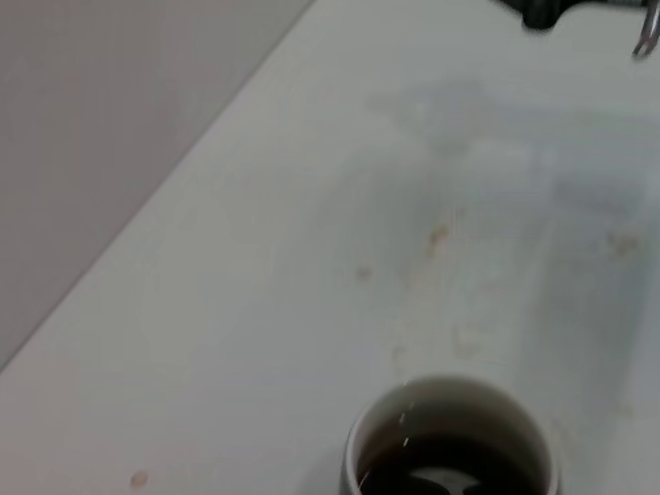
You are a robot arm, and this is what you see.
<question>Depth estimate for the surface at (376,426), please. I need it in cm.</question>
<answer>36.0 centimeters</answer>
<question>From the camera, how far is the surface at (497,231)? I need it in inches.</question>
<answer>20.2 inches</answer>
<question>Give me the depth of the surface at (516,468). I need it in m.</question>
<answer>0.354 meters</answer>
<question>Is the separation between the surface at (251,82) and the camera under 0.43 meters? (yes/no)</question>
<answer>no</answer>
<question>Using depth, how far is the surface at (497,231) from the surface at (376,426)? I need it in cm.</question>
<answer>19.6 centimeters</answer>
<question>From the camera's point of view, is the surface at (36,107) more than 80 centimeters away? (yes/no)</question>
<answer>no</answer>
